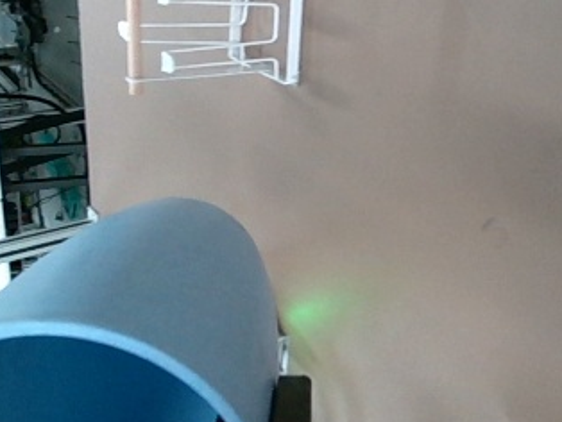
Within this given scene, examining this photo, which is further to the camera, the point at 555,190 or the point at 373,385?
the point at 373,385

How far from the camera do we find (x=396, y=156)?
0.704m

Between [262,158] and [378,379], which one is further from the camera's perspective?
[262,158]

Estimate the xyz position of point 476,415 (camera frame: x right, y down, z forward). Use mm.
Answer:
(194, 201, 688)

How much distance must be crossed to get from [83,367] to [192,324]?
8.2 cm

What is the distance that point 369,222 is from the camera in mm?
766

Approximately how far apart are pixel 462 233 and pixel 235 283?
0.520 metres

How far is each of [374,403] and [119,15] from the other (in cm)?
81.9

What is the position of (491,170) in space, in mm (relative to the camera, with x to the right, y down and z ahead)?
(186, -36, 601)

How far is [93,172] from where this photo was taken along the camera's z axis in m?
1.562

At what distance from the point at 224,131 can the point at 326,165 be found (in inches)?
9.67

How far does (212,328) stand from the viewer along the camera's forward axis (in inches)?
5.44

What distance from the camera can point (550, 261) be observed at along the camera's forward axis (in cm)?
57.1

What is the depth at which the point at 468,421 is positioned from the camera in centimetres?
70.1

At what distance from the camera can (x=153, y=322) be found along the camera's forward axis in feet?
0.417

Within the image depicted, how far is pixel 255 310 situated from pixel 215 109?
879mm

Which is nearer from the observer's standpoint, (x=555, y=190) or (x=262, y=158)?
(x=555, y=190)

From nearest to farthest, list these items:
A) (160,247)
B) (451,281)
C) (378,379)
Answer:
(160,247), (451,281), (378,379)

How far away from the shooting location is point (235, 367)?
5.35 inches

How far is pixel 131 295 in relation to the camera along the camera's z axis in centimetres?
13.3

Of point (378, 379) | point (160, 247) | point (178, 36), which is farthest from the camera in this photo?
point (178, 36)

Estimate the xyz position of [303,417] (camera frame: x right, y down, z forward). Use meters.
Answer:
(0.005, 0.041, 0.141)
